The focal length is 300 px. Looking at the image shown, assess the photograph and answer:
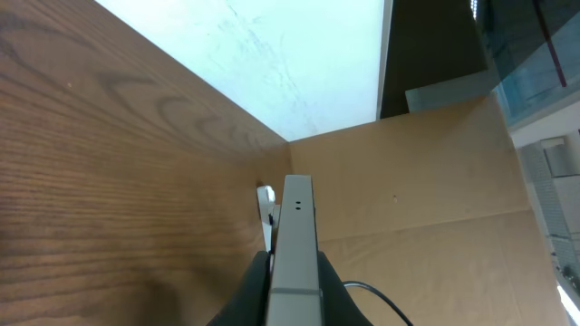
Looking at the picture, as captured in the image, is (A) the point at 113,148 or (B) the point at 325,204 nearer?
(A) the point at 113,148

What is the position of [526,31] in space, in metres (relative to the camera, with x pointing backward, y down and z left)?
(-2.772, -1.259, -2.222)

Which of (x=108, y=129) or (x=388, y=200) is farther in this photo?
(x=388, y=200)

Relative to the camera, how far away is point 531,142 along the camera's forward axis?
2.611 metres

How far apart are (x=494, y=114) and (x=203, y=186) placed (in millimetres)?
986

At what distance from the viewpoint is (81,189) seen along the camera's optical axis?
0.289 metres

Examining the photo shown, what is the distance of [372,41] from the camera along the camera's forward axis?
1.840 feet

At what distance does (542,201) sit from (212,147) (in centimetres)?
327.6

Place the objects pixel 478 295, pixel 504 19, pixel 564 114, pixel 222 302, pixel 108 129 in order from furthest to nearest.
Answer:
pixel 504 19 > pixel 564 114 > pixel 478 295 > pixel 222 302 > pixel 108 129

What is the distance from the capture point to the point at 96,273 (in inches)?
11.30

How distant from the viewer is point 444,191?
1008mm

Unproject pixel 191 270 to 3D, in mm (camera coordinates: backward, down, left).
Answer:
(-433, 158, 149)

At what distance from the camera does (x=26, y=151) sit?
248 mm

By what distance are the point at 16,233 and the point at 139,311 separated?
6.05 inches

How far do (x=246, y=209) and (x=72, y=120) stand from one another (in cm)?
42.6

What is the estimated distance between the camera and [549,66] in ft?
8.312

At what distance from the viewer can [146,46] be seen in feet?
1.425
